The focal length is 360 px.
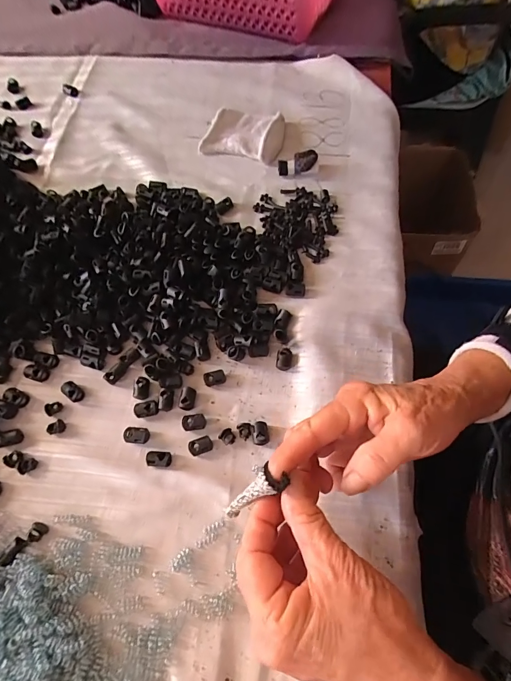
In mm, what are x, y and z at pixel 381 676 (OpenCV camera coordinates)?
(56, 149, 146)

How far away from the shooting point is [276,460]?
211mm

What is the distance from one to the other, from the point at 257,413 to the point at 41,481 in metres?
0.190

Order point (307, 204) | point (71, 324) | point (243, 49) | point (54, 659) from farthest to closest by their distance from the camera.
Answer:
1. point (243, 49)
2. point (307, 204)
3. point (71, 324)
4. point (54, 659)

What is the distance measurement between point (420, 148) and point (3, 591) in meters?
0.813

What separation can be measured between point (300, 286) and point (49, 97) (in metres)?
0.455

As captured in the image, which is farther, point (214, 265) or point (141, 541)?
point (214, 265)

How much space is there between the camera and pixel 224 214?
16.51 inches

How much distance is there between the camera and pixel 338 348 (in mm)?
334

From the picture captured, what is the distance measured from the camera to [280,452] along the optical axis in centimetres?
21.4

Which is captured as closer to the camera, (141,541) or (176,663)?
(176,663)

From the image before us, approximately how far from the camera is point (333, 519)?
0.269 meters

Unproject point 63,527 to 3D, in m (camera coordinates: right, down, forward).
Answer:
(-0.152, 0.150, 0.289)

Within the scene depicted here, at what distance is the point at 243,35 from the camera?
20.66 inches

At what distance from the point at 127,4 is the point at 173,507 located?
2.340ft

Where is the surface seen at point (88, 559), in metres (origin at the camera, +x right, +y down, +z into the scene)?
(-0.127, 0.169, 0.275)

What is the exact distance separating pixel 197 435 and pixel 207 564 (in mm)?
101

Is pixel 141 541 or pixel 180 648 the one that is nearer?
pixel 180 648

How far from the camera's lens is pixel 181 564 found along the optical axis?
270 millimetres

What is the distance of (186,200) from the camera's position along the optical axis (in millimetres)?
421

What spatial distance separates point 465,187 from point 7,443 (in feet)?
2.778

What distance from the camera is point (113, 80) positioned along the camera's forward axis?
21.19 inches

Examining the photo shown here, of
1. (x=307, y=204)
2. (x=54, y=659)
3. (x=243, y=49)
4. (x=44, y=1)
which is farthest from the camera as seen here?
(x=44, y=1)
